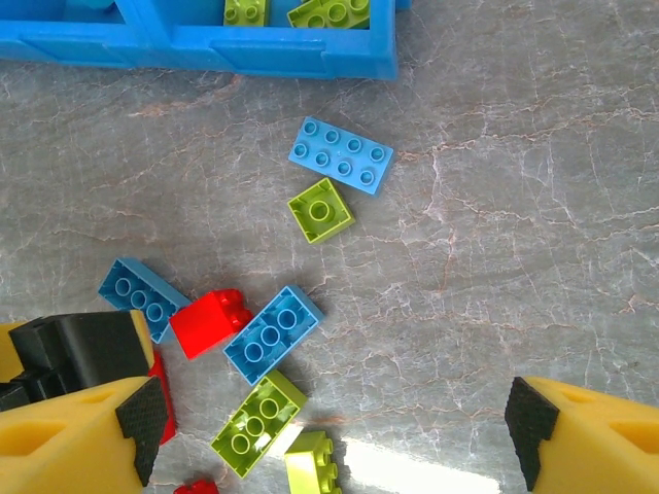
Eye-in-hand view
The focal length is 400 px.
> Rejecting the object shown higher in the frame, which of the green lego at (321, 213) or the red lego at (213, 318) would be chosen?
the red lego
> Which side of the frame, left or right, would you cut away to lose the light blue lego at (131, 287) while keeping the light-blue studded plastic brick at (289, 318)?
left
> To avoid crossing, the arm entering from the image's right edge should take which object, the green lego at (321, 213) or the light blue lego at (131, 287)?
the green lego
